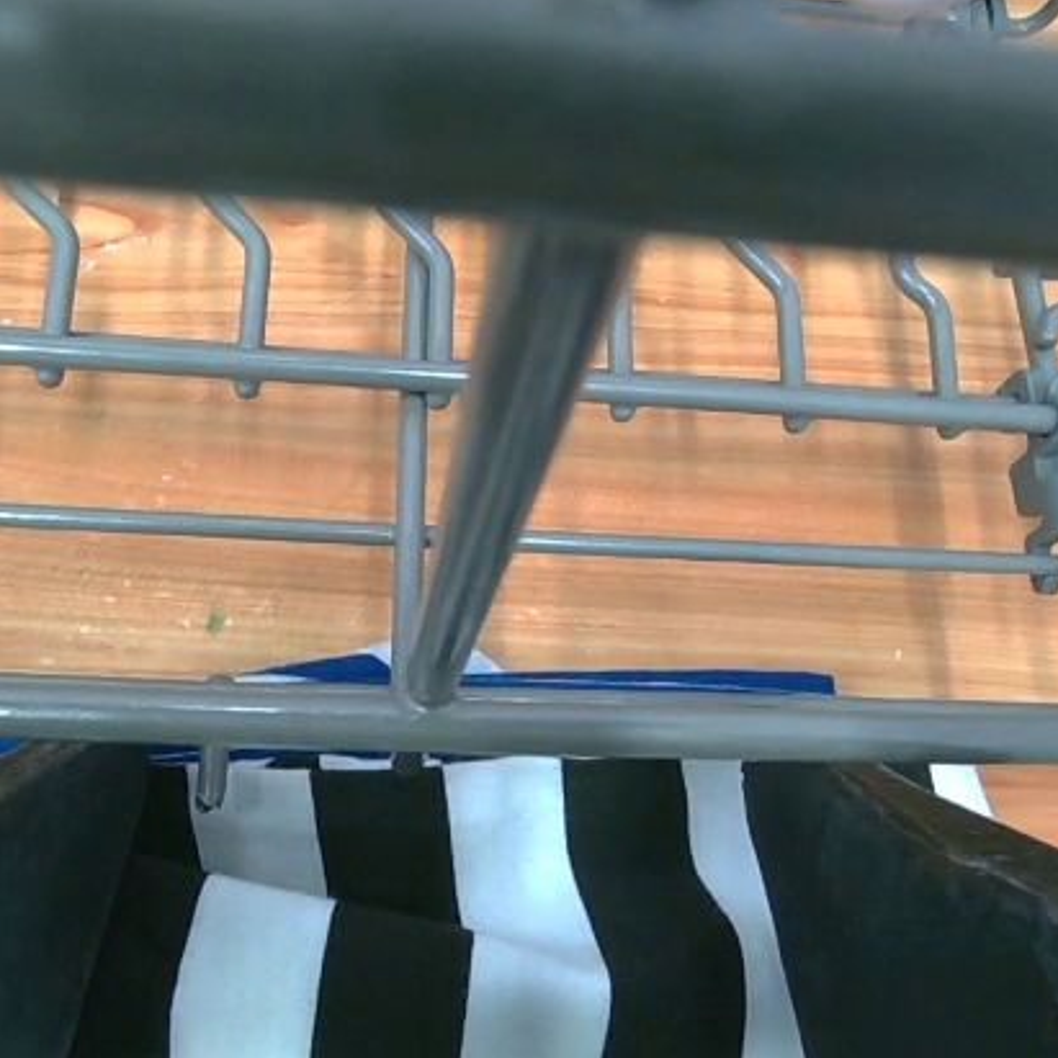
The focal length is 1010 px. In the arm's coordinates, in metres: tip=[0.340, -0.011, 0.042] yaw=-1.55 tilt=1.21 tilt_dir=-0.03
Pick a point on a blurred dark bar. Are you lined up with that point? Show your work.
Blurred dark bar: pixel (492, 96)
Going straight down, the gripper lands at: (440, 732)
Gap right in the image ≈ -0.009 m (measured parallel to the ground, though from here the point appears right of the landing spot)
Gap up in the image ≈ -0.002 m
Image right, in the arm's axes = (cos(yaw), sin(yaw)) = (cos(-1.55), sin(-1.55)) = (0.021, -1.000)
Image up, in the arm's axes = (-sin(yaw), cos(yaw)) = (1.000, 0.021)
Move = gap right × image right + gap up × image up = -0.009 × (0.021, -1.000) + (-0.002) × (1.000, 0.021) = (-0.002, 0.009) m
Target = tip + move = (0.340, -0.011) + (-0.002, 0.009) = (0.338, -0.002) m
Length of the move = √((-0.002)² + 0.009²) = 0.009 m
Lined up (within 0.02 m)? 0.009 < 0.02, so yes
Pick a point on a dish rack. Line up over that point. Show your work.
Dish rack: pixel (827, 727)
Going straight down, the gripper lands at: (440, 732)
Gap right in the image ≈ 0.034 m
Gap up in the image ≈ -0.010 m
Image right, in the arm's axes = (cos(yaw), sin(yaw)) = (cos(-1.55), sin(-1.55)) = (0.021, -1.000)
Image up, in the arm's axes = (-sin(yaw), cos(yaw)) = (1.000, 0.021)
Move = gap right × image right + gap up × image up = 0.034 × (0.021, -1.000) + (-0.010) × (1.000, 0.021) = (-0.009, -0.034) m
Target = tip + move = (0.340, -0.011) + (-0.009, -0.034) = (0.331, -0.045) m
Length of the move = √((-0.009)² + (-0.034)²) = 0.035 m
Lined up already (within 0.02 m)? 0.035 ≥ 0.02, so no
